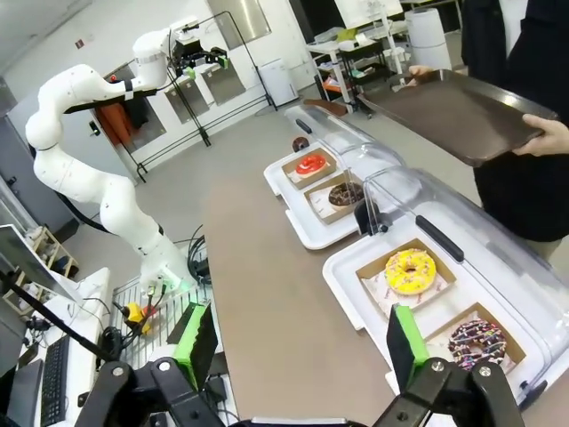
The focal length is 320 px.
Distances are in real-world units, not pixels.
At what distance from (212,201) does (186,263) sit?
9.10 inches

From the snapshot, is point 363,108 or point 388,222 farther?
point 363,108

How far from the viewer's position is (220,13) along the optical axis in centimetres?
329.3

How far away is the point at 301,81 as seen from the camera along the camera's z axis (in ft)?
13.53

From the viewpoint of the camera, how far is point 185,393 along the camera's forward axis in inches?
3.28

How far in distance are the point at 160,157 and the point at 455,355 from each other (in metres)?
4.25

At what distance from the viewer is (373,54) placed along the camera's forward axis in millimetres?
2964

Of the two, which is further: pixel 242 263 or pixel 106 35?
pixel 106 35

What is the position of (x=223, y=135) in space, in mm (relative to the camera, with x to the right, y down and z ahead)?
(-764, -1068, 3878)

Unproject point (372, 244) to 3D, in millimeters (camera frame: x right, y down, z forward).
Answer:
(179, 47, 649)

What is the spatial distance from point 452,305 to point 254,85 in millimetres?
4030

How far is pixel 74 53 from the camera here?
2.90 metres

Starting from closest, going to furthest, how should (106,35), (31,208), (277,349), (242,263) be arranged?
(277,349) < (242,263) < (106,35) < (31,208)

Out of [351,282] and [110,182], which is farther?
[110,182]

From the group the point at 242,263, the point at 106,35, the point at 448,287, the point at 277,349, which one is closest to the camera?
the point at 448,287

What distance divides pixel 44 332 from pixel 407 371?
4.673 feet

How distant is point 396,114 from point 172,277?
825mm

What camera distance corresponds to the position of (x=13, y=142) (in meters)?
2.89

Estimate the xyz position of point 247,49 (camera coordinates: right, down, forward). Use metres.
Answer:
(-0.468, -2.153, 3.635)

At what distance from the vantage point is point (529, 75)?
38.9cm

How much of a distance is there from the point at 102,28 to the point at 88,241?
8.390 feet

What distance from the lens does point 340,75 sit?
3064 millimetres

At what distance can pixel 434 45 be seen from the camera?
2.65 meters
